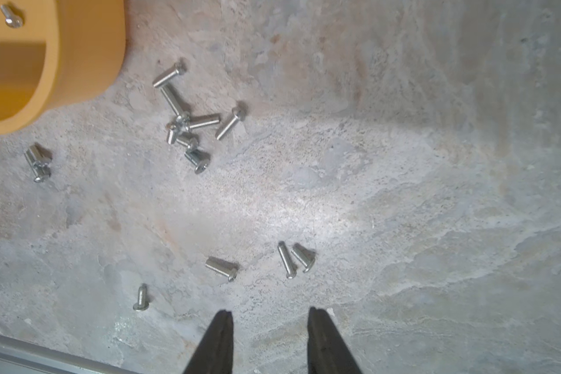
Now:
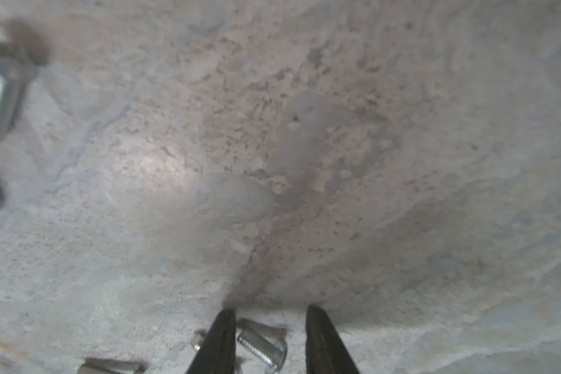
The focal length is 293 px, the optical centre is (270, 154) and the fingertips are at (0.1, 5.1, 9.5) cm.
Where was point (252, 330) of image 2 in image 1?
[298, 250]
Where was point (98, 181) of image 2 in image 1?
[250, 161]
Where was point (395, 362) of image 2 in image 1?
[370, 285]
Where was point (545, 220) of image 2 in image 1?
[436, 206]
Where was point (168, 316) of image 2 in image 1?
[259, 235]
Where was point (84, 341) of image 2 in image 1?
[213, 245]
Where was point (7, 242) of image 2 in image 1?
[201, 184]
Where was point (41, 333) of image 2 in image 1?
[194, 236]
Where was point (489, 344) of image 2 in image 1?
[420, 279]
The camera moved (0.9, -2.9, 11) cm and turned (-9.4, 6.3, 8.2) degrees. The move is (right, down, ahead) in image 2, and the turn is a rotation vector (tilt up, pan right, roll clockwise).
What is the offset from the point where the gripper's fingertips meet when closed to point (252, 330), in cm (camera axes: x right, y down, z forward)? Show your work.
Same point in image 1: (298, 250)
Lens distortion: small
With the camera's turn undone = (298, 250) rotated by (9.4, -6.3, -8.2) degrees = (275, 196)
Parallax in y = 196 - 330 = -134 px
Pixels from centre = 196 - 154 = 42 px
Depth = (focal length × move down - pixels from centre × move ahead) / parallax = (293 × (-2.9) - 42 × 11) / (-134) = (-849.7 - 462) / (-134) = -1311.7 / (-134) = 9.8 cm
Right of the camera ≈ -0.6 cm
Down from the camera ≈ 5.4 cm
Offset = (right, down, depth) - fingertips = (-0.6, 5.4, 9.8) - (0.1, 5.1, 9.5) = (-0.7, 0.3, 0.3) cm
Would the fingertips close on that exact spot? yes
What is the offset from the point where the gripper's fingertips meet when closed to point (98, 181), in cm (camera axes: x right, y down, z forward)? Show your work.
Same point in image 1: (250, 161)
Lens distortion: small
With the camera's turn undone = (250, 161) rotated by (9.4, -6.3, -8.2) degrees = (215, 118)
Parallax in x = 215 - 98 = 117 px
Pixels from centre = 215 - 270 = -55 px
Depth = (focal length × move right - pixels from centre × move ahead) / parallax = (293 × 0.9 - (-55) × 11) / 117 = (263.7 - (-605)) / 117 = 868.7 / 117 = 7.4 cm
Right of the camera = (x - centre x) × depth / focal length = (98 - 270) × 7.4 / 293 = -4.3 cm
Down from the camera = (y - centre y) × depth / focal length = (181 - 154) × 7.4 / 293 = 0.7 cm
Offset = (right, down, depth) - fingertips = (-4.3, 0.7, 7.4) - (0.1, 5.1, 9.5) = (-4.4, -4.4, -2.1) cm
Would the fingertips close on that exact spot? no
